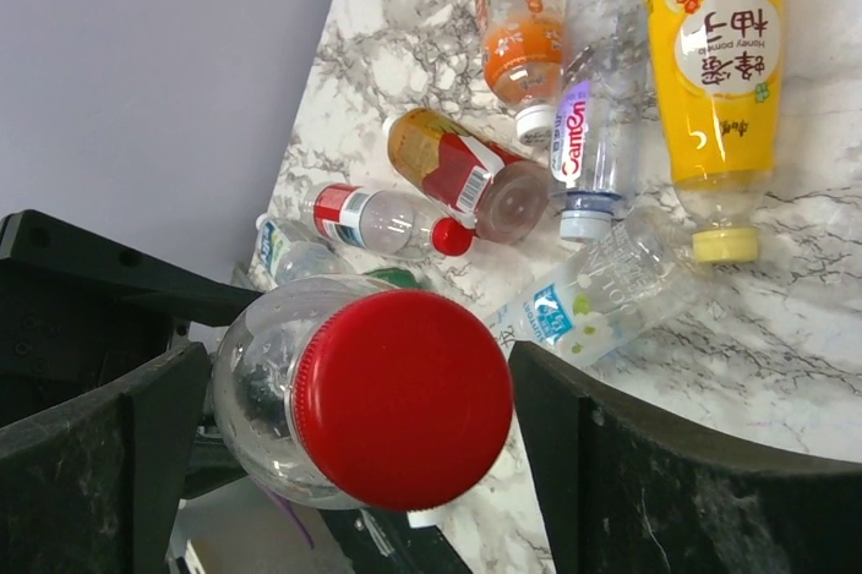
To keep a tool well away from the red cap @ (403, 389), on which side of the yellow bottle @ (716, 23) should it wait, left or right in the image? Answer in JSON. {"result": "right"}
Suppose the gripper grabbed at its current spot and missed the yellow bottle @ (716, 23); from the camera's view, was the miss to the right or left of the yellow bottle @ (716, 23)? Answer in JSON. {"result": "left"}
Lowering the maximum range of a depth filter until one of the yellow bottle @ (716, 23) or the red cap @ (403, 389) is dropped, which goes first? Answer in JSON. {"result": "the yellow bottle"}
